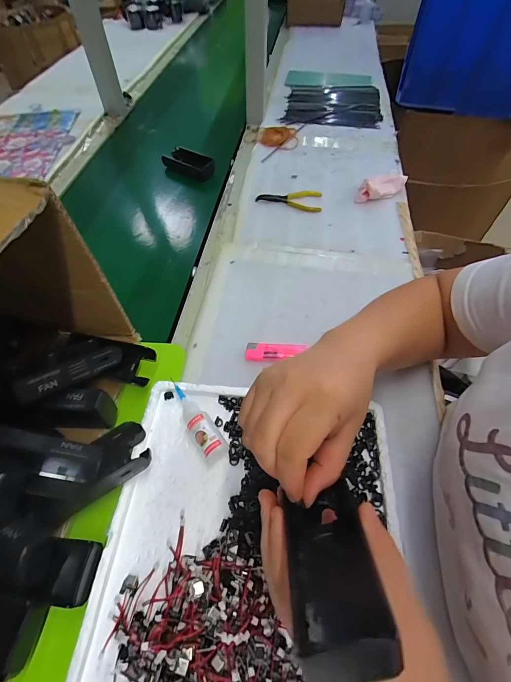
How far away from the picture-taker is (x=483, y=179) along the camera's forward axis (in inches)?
43.27

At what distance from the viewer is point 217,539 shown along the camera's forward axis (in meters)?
0.287

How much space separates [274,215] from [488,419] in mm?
456

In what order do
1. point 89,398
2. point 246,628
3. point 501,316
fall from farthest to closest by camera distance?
point 89,398 > point 501,316 > point 246,628

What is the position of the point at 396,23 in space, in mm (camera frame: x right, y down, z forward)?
(818, -1837, 1905)

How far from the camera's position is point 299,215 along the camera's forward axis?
0.567m

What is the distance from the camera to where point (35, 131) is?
721mm

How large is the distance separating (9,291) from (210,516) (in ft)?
1.067

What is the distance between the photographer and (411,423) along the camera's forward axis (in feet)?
1.225

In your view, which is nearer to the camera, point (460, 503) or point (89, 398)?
point (460, 503)

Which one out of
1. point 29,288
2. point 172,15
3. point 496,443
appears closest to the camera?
point 496,443

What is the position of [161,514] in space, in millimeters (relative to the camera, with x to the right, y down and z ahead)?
(-86, 158, 299)

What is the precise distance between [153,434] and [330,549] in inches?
8.25

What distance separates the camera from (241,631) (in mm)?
244

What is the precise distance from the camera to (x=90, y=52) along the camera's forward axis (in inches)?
27.42

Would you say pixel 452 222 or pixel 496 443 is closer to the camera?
pixel 496 443

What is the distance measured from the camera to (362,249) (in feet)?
1.709

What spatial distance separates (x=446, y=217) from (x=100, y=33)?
1.227m

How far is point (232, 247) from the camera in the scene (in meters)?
0.530

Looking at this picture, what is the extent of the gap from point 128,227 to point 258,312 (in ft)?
4.018

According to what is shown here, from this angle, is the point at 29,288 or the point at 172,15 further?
the point at 172,15

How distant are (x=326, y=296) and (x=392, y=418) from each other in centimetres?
18.8

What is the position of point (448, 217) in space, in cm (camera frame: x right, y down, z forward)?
(75.1, -47.9, 128.0)
